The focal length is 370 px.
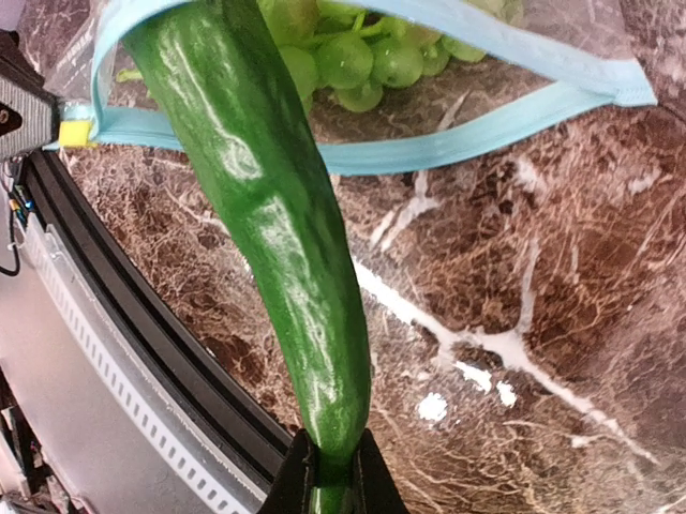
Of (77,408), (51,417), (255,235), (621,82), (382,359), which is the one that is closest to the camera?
(255,235)

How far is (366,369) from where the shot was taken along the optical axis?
0.074 metres

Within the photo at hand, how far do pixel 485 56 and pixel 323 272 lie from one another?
4.43 inches

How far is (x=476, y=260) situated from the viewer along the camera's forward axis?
13.2 centimetres

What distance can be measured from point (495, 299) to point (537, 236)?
0.095ft

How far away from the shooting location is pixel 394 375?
5.98 inches

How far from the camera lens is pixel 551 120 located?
111 millimetres

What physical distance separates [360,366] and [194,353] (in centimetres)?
16.1

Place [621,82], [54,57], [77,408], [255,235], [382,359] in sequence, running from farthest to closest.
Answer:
[77,408]
[54,57]
[382,359]
[621,82]
[255,235]

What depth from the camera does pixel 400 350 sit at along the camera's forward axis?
149 millimetres

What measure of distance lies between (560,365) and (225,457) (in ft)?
0.654

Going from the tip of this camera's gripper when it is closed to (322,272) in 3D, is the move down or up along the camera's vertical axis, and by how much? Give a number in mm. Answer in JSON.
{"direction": "up", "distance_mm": 49}

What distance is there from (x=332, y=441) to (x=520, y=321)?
91 millimetres

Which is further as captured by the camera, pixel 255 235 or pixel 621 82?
pixel 621 82

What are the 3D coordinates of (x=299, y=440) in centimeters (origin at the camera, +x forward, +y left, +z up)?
(8.2, 0.8, -4.5)

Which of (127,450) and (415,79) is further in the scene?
(127,450)

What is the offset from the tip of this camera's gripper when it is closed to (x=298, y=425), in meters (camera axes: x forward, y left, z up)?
(0.084, 0.018, -0.036)

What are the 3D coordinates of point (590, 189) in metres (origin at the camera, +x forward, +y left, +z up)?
(0.110, -0.094, 0.025)

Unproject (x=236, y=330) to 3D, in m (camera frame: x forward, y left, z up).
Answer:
(0.186, 0.051, -0.038)

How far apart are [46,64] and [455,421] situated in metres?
0.464

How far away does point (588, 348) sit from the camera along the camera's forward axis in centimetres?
11.6

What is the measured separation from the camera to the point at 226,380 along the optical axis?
0.638ft

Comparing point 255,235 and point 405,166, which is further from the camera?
point 405,166

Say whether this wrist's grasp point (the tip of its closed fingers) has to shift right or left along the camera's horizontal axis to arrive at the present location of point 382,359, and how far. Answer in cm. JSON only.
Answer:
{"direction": "right", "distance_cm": 2.1}

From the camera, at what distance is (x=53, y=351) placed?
0.308 metres

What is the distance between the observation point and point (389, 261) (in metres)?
0.146

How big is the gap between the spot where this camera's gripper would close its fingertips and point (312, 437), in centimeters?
2.1
